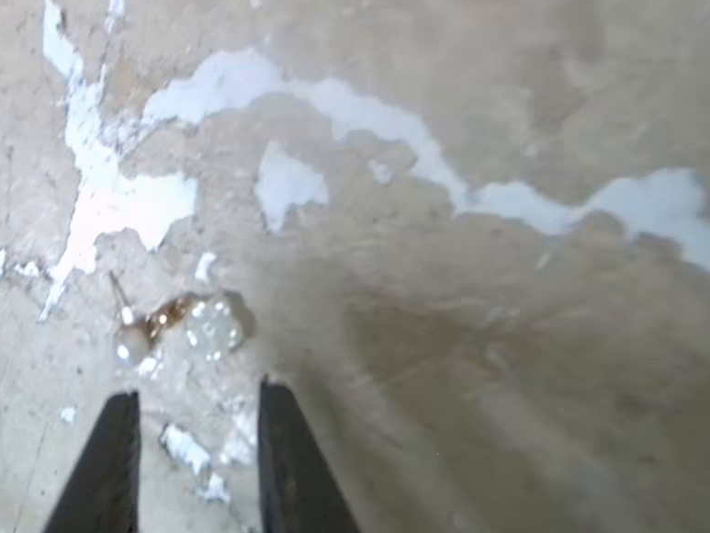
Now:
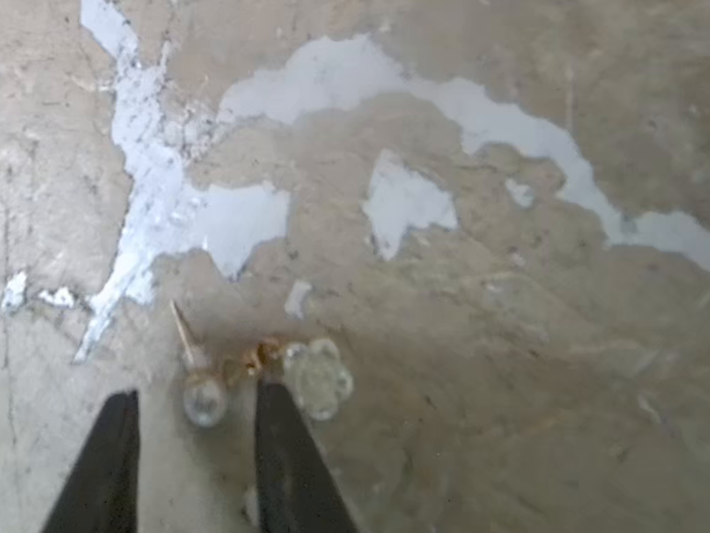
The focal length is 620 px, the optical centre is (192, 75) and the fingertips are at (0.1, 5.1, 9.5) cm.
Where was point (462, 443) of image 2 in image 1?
[338, 389]
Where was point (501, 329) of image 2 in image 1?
[367, 289]
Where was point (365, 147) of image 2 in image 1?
[255, 139]
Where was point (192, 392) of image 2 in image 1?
[124, 344]
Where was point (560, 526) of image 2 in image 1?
[423, 463]
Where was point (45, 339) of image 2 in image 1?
[18, 303]
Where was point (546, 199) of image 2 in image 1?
[402, 176]
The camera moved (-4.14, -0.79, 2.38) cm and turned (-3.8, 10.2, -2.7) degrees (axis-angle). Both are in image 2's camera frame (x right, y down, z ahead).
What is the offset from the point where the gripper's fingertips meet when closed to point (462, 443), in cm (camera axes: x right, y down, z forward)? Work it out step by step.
Same point in image 1: (338, 389)
Lens distortion: small
With the camera's turn undone = (338, 389) rotated by (3.8, -10.2, 2.7) degrees = (209, 336)
Shift in x = 209 - 462 = -253 px
Pixels from centre = 209 - 192 = 17 px
Depth = (focal length * move right - pixels from centre * move ahead) / shift = (620 * (-4.14) - 17 * 2.38) / (-253) = (-2566.8 - 40.46) / (-253) = -2607.26 / (-253) = 10.3 cm
Right of the camera ≈ 4.5 cm
Down from the camera ≈ 5.7 cm
From the fingertips = (right, down, depth) - fingertips = (4.5, 5.7, 10.3) - (0.1, 5.1, 9.5) = (4.4, 0.6, 0.8) cm
Is that point where the fingertips would close? maybe
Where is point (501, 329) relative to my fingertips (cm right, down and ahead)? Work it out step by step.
Same point in image 1: (367, 289)
Lens distortion: small
With the camera's turn undone = (367, 289) rotated by (3.8, -10.2, 2.7) degrees = (241, 243)
Shift in x = 241 - 501 = -260 px
Pixels from centre = 241 - 192 = 49 px
Depth = (focal length * move right - pixels from centre * move ahead) / shift = (620 * (-4.14) - 49 * 2.38) / (-260) = (-2566.8 - 116.62) / (-260) = -2683.42 / (-260) = 10.3 cm
Right of the camera ≈ 5.1 cm
Down from the camera ≈ 3.9 cm
From the fingertips = (right, down, depth) - fingertips = (5.1, 3.9, 10.3) - (0.1, 5.1, 9.5) = (5.0, -1.2, 0.8) cm
Is that point where the fingertips would close? no
